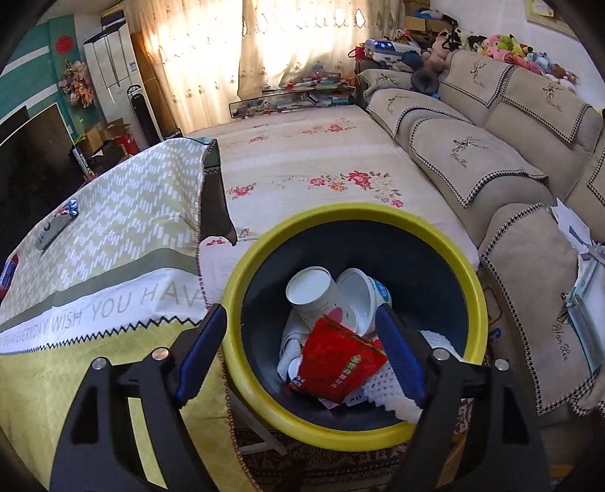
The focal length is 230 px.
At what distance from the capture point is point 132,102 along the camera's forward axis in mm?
1421

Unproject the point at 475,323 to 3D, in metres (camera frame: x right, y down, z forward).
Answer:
(0.147, 0.064, 0.147)

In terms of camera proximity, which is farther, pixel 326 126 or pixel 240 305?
pixel 326 126

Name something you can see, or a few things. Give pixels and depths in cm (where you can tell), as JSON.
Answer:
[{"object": "white bowl", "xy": [363, 299], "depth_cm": 26.2}, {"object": "red packet", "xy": [337, 363], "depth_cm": 20.6}, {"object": "beige sofa", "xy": [492, 151]}, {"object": "yellow-rimmed bin", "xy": [340, 212], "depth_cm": 24.5}, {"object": "paper cup", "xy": [318, 295], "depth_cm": 23.5}]

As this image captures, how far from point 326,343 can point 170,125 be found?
9.312 ft

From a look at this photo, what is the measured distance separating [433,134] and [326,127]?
895 mm

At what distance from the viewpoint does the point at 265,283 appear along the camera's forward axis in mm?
235

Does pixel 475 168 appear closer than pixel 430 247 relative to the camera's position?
No

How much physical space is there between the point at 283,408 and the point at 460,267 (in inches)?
7.61

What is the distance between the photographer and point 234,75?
6.421 feet

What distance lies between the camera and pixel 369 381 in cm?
19.8

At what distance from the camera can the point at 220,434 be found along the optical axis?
0.097 metres

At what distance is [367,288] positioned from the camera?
26.0cm

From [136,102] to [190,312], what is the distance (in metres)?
2.403

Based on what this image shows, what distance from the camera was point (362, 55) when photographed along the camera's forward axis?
163.5 cm

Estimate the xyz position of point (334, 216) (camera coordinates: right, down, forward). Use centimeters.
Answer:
(3.7, -3.4, 24.7)

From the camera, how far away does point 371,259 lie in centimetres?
27.2

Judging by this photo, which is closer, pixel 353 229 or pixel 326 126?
pixel 353 229
